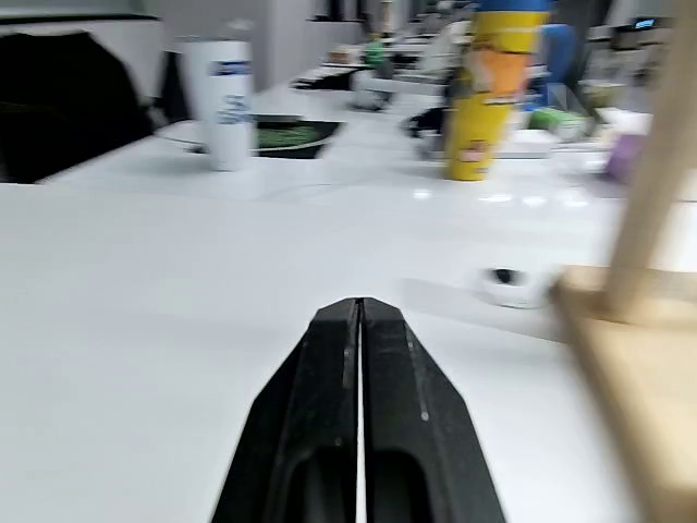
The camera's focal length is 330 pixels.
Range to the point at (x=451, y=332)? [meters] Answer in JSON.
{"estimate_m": 0.241}
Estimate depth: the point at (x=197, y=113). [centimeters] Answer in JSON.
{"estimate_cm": 45.5}
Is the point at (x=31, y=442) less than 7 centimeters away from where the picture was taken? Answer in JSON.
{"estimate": false}
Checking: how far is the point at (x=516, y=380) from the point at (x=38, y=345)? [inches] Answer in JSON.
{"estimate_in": 12.6}
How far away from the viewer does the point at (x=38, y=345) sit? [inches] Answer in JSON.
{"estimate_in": 8.9}
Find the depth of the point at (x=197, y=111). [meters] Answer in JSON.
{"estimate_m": 0.453}
